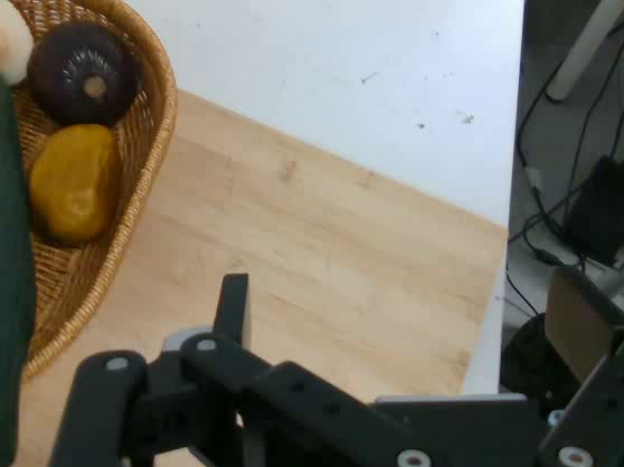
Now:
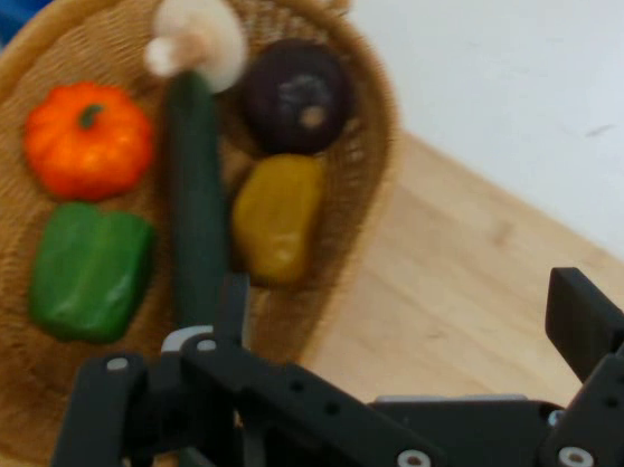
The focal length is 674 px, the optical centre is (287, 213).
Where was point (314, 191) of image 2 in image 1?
[104, 151]
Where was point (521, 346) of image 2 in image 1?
[310, 261]
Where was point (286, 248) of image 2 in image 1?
[81, 203]
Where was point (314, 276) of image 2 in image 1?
[116, 226]
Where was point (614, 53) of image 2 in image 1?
[375, 12]
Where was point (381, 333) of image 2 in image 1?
[188, 269]
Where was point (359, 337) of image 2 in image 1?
[168, 276]
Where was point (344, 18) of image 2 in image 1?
out of view
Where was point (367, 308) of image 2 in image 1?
[174, 251]
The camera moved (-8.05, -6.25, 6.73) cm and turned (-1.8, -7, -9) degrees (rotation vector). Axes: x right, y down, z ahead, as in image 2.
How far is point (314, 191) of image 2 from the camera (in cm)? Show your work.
Match in image 1: (104, 151)
Lens distortion: small
With the camera's turn undone = (104, 151) rotated by (1.8, 7, 9) degrees = (202, 110)
Disparity in x = 202 - 314 = -112 px
Pixels from centre = 202 - 287 = -85 px
Depth = (focal length * move right - pixels from centre * move ahead) / disparity = (674 * (-8.05) - (-85) * 6.73) / (-112) = (-5425.7 - (-572.05)) / (-112) = -4853.65 / (-112) = 43.3 cm
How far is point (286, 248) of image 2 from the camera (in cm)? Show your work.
Match in image 1: (81, 203)
Lens distortion: small
With the camera's turn undone = (81, 203) rotated by (1.8, 7, 9) degrees = (173, 158)
Disparity in x = 173 - 286 = -113 px
Pixels from centre = 173 - 287 = -114 px
Depth = (focal length * move right - pixels from centre * move ahead) / disparity = (674 * (-8.05) - (-114) * 6.73) / (-113) = (-5425.7 - (-767.22)) / (-113) = -4658.48 / (-113) = 41.2 cm
